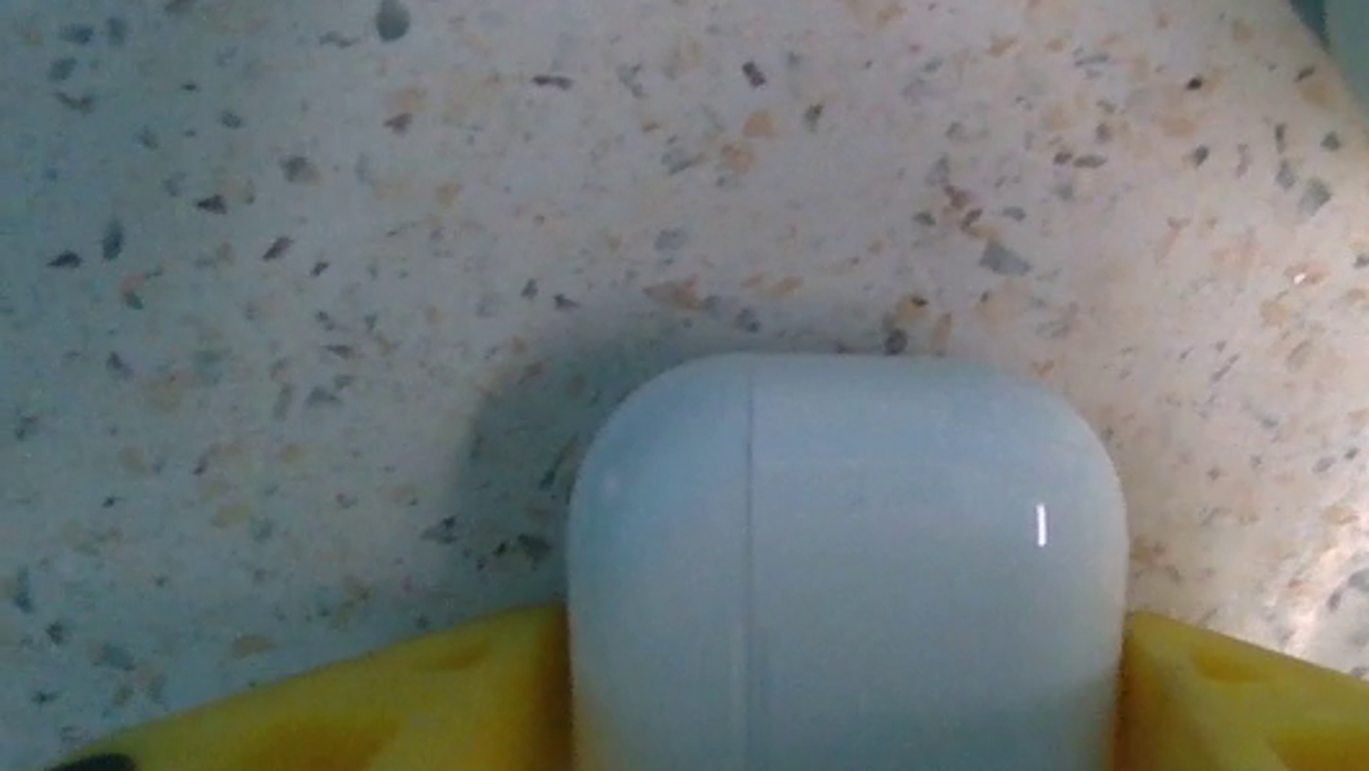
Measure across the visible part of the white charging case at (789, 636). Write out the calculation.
True span: about 4.3 cm
Edge pixels: (573, 636), (1120, 636)
Span in pixels = 1120 - 573 = 547 px
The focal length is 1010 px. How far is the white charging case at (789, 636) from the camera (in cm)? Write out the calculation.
Distance from the camera = focal length * true span / span in pixels = 1010 * 4.3 / 547 = 7.9 cm
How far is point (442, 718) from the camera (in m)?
0.068
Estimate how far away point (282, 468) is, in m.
0.091
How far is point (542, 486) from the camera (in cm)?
9.2
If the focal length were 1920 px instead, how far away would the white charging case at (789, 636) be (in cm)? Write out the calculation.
Distance from the camera = focal length * true span / span in pixels = 1920 * 4.3 / 547 = 15.1 cm
